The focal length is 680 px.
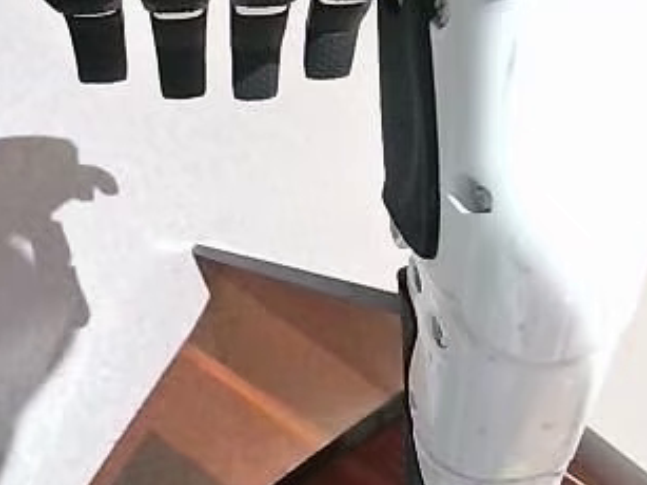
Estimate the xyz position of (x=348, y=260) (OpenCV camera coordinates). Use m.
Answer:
(0.023, 0.016, 0.666)

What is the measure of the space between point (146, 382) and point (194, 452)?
72mm

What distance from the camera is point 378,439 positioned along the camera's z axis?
0.289 metres

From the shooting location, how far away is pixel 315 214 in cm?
64.4

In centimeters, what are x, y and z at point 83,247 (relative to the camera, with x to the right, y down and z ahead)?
(-18.8, 0.6, 52.0)

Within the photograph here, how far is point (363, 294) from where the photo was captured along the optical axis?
1.055ft

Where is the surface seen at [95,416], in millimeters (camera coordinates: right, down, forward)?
(-175, 134, 528)

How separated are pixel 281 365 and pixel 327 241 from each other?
0.121m

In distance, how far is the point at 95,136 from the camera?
0.523 m

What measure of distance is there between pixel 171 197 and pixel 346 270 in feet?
0.625

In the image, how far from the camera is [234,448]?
1.953 feet

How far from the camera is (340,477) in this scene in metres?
0.303

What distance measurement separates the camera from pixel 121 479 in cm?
53.9

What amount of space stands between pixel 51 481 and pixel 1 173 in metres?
0.230

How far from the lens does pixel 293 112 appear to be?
630 mm

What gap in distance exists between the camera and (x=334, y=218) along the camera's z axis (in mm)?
657
